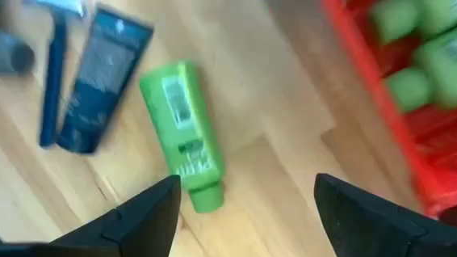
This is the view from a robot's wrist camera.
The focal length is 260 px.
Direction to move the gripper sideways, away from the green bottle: right.
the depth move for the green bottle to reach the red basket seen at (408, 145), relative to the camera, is closer
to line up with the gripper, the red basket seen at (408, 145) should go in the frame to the left.
